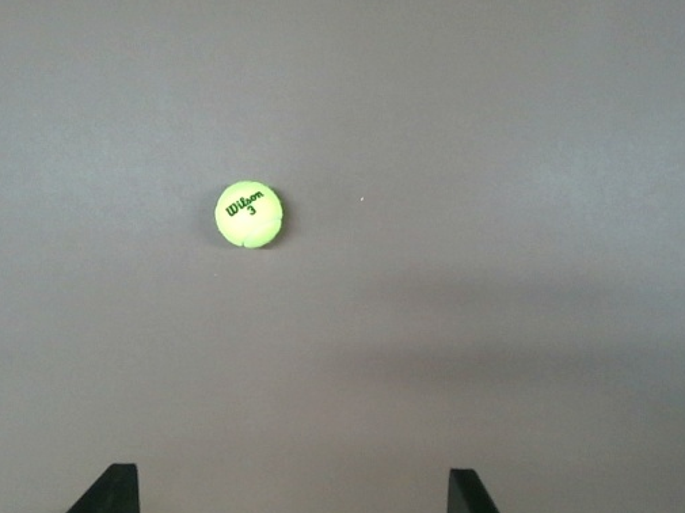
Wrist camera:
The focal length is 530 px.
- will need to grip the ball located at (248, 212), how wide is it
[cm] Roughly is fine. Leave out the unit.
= 7
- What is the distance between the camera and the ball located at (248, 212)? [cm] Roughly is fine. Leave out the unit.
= 53
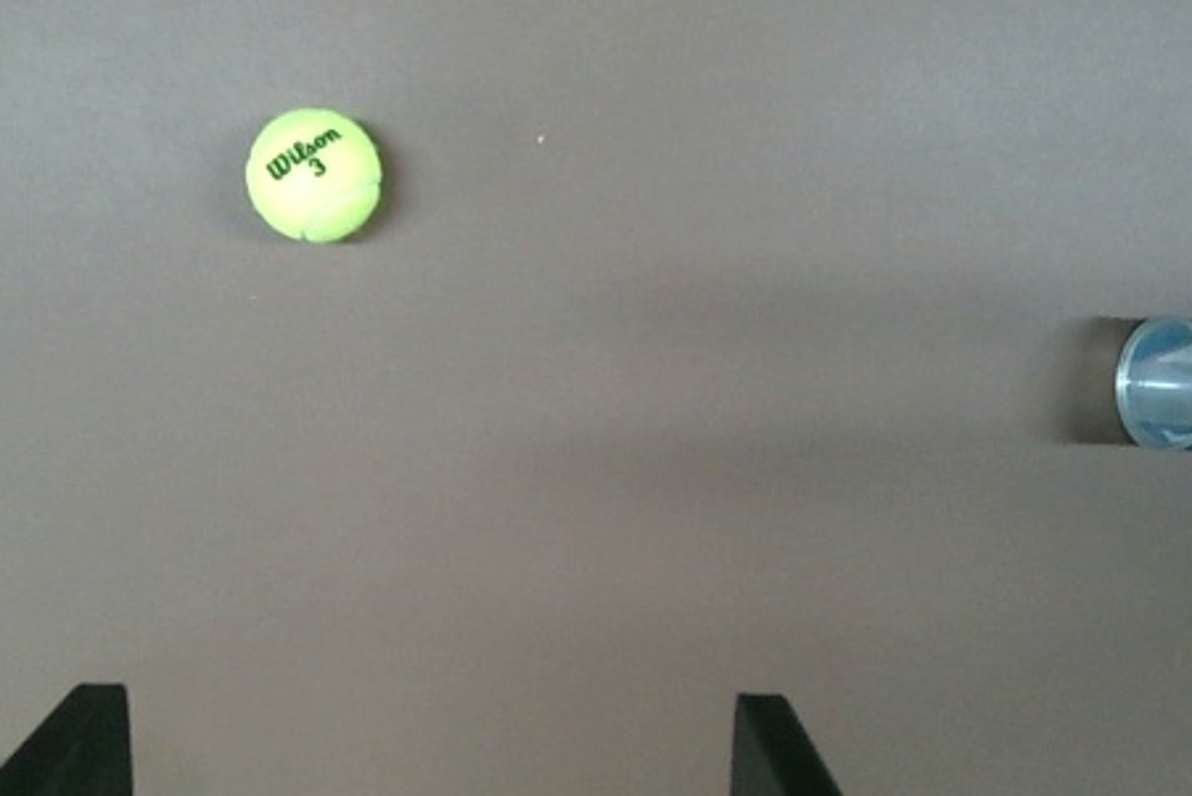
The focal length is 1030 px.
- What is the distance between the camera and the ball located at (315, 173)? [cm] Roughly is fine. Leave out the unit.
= 51
